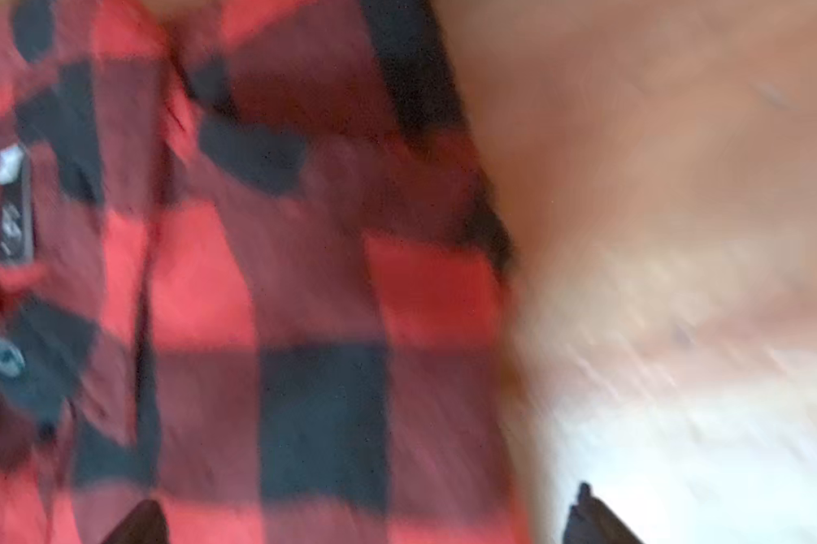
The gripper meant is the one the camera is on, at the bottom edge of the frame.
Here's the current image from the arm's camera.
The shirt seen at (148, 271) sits 9.5 centimetres from the gripper's fingertips.
